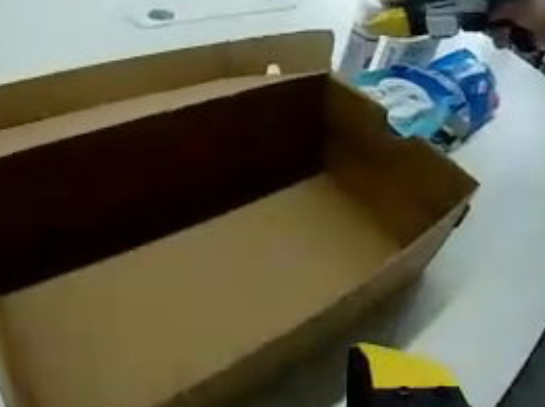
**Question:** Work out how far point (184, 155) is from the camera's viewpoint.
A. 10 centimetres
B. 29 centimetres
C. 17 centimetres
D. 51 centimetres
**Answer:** B. 29 centimetres

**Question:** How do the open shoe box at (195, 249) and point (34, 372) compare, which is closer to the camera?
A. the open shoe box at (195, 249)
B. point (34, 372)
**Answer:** B. point (34, 372)

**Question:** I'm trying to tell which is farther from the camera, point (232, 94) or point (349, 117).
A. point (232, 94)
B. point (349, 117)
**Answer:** B. point (349, 117)

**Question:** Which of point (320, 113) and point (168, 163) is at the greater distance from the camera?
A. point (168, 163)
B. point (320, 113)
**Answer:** B. point (320, 113)

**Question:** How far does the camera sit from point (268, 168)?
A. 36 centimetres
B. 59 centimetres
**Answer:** A. 36 centimetres

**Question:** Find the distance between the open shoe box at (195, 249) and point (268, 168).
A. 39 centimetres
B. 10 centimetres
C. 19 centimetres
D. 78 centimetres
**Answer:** B. 10 centimetres

